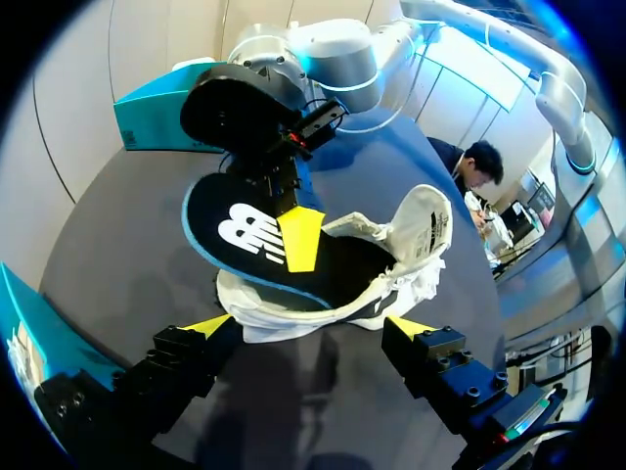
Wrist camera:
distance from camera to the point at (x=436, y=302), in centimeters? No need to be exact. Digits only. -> 28
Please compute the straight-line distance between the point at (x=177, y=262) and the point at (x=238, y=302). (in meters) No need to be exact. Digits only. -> 0.15
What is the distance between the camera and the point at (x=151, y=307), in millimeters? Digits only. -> 190
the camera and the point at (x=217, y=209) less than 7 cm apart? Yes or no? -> no
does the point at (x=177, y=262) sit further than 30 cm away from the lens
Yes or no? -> no
